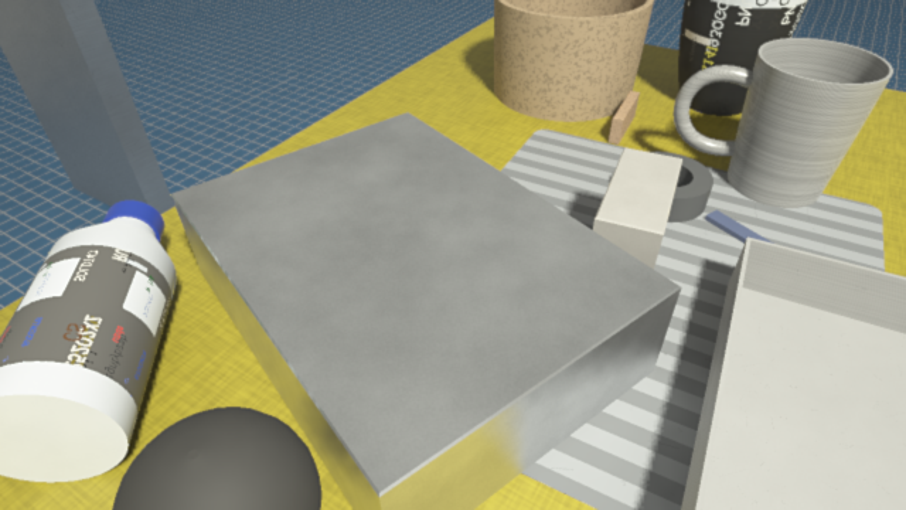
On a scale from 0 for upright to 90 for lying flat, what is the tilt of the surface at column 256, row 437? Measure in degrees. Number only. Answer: 54
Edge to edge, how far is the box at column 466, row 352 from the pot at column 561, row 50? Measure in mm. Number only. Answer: 138
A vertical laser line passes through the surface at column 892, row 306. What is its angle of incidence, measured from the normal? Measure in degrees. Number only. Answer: 90
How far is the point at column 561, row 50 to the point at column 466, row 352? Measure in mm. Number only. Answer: 305
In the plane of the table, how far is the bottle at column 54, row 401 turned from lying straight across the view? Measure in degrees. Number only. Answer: 81
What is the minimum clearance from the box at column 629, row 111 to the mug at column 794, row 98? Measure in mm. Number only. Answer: 43
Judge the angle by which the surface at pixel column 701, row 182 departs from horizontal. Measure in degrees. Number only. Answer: 0
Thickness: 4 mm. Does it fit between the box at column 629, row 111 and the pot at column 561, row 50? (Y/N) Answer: Y
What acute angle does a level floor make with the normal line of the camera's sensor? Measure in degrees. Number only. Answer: 40
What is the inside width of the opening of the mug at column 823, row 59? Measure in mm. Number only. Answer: 69
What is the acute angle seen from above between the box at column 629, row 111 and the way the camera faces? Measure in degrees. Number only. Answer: 27
